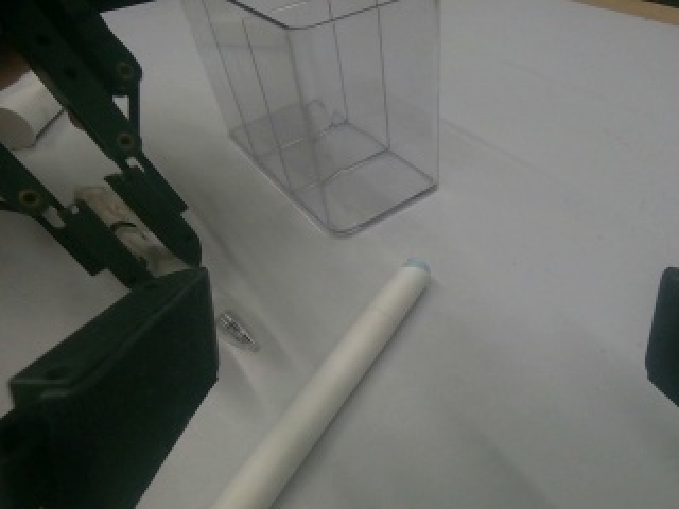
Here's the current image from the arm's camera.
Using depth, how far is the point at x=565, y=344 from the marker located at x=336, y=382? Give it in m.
0.077 m.

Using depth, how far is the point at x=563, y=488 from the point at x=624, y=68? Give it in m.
0.277 m.

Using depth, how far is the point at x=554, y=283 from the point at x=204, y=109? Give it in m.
0.245 m.

